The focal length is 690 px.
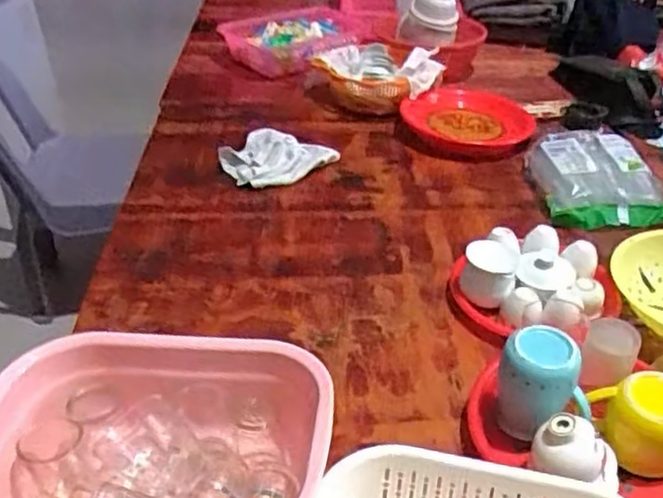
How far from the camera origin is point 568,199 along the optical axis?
1.099 m

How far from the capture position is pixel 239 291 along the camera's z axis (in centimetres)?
95.4

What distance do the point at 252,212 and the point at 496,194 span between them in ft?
1.364

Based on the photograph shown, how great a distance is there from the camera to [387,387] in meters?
0.791

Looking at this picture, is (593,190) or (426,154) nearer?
(593,190)

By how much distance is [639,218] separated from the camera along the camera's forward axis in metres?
1.063

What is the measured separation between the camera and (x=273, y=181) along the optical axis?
47.07 inches

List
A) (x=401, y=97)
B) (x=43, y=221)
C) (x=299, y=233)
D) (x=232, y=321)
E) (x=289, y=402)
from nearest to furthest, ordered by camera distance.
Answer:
1. (x=289, y=402)
2. (x=232, y=321)
3. (x=299, y=233)
4. (x=401, y=97)
5. (x=43, y=221)

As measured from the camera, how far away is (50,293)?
5.343 ft

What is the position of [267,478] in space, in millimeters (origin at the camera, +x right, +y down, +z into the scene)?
(-59, 216, 645)

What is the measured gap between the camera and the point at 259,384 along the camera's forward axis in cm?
70.1

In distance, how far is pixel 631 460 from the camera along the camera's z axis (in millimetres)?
668

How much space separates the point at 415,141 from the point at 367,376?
62.7 cm

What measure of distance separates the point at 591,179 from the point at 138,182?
2.497ft

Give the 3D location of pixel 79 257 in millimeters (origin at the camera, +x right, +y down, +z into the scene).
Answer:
(-536, 24, 1589)

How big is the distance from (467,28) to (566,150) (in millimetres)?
562

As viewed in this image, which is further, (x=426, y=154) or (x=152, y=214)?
(x=426, y=154)

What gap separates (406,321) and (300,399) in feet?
0.813

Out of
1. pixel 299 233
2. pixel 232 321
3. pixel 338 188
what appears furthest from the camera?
pixel 338 188

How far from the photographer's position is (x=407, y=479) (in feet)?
1.974

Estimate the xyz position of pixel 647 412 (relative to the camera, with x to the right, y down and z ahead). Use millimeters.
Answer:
(319, 165, 649)

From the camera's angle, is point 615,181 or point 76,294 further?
point 76,294

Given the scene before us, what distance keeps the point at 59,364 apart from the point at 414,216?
1.927ft
